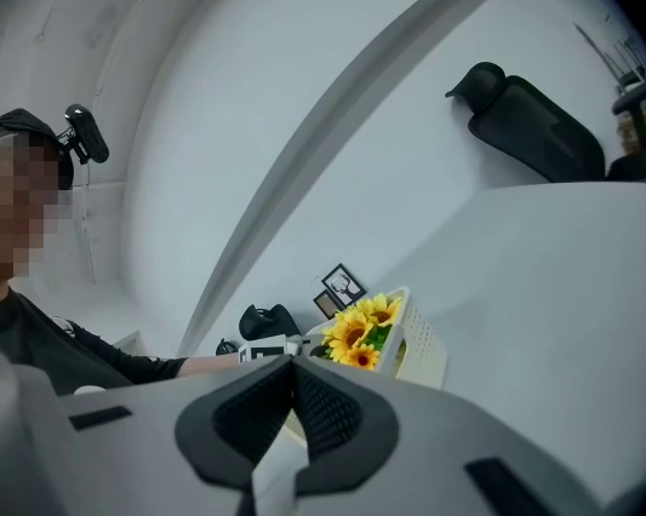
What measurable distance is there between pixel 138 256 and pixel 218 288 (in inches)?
44.90

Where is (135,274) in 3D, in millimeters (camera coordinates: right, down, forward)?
(-2149, 159, 1476)

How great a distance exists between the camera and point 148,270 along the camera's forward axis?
1.323 meters

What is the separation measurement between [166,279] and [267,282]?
3.288 feet

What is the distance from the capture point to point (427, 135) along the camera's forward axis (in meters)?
0.650

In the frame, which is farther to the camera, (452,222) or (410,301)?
(452,222)

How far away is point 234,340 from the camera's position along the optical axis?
53.14 inches

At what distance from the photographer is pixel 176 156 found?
0.878m

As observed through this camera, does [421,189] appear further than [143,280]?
No

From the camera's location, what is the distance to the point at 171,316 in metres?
1.381

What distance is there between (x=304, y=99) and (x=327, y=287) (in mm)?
875

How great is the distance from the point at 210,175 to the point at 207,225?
0.949 feet

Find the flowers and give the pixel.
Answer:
[360, 330]

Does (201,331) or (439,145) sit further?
(201,331)

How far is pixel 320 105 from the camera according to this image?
63.2 cm

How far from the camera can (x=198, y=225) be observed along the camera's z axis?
3.146ft

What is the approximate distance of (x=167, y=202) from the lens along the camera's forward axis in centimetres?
100.2

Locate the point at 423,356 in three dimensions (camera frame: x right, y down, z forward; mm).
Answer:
(141, 132, 221)
